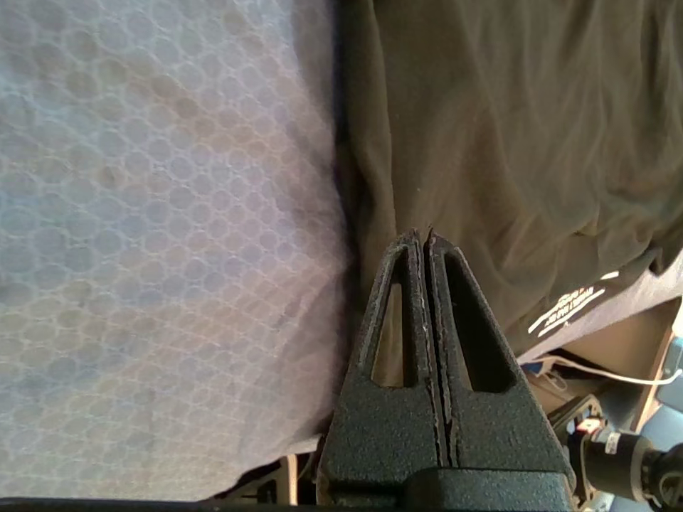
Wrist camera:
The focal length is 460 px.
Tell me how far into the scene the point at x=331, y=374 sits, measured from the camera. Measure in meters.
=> Approx. 0.229m
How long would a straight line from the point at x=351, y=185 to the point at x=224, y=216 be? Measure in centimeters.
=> Approx. 5.6cm
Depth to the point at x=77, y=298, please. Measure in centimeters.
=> Approx. 13.8cm
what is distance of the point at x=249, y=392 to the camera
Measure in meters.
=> Approx. 0.198m
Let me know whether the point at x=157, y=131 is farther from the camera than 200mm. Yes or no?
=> No
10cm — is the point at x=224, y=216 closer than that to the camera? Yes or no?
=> No
